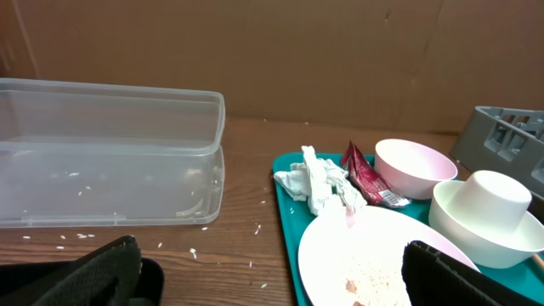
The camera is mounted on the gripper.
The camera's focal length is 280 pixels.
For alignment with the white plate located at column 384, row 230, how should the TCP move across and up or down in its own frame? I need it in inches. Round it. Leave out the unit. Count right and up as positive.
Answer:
[5, -6]
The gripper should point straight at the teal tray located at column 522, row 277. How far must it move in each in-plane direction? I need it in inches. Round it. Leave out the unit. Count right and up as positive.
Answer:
[11, -7]
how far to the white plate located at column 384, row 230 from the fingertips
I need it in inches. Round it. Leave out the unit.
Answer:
11
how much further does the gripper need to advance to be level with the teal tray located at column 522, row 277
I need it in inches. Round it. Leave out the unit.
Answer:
6
